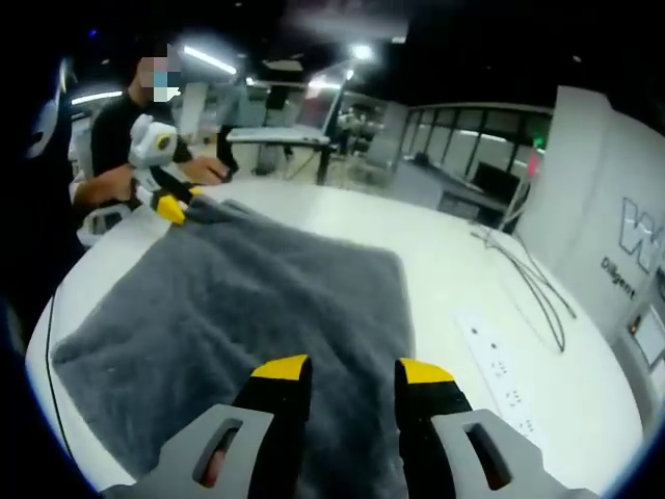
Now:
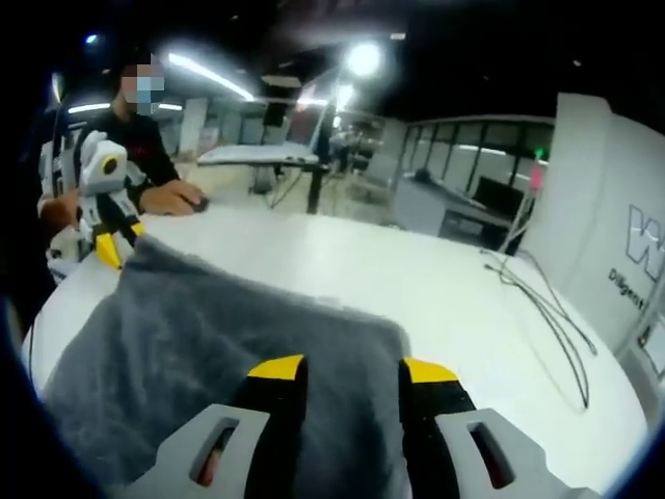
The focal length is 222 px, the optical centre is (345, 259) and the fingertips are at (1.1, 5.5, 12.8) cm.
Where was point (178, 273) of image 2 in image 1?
[227, 221]
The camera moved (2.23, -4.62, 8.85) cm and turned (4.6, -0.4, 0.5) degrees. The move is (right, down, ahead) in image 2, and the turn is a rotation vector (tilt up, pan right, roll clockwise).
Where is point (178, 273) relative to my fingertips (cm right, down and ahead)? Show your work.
Match in image 1: (227, 221)
Lens distortion: too large to triangulate
Depth by eye ~ 20.0 cm
Right of the camera ~ -19.2 cm
Down from the camera ~ 1.7 cm
Offset = (right, down, depth) - fingertips = (-19.2, 1.7, 20.0) - (1.1, 5.5, 12.8) = (-20.3, -3.8, 7.2) cm
If I closed now, would that point be between the fingertips? no
